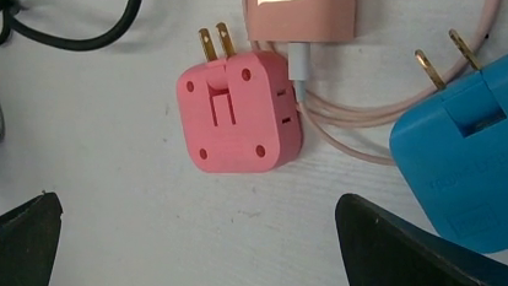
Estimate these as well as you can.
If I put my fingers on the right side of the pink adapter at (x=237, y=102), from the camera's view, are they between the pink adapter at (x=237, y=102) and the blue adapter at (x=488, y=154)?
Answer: Yes.
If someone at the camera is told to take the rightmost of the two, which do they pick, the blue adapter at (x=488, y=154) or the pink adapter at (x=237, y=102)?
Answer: The blue adapter.
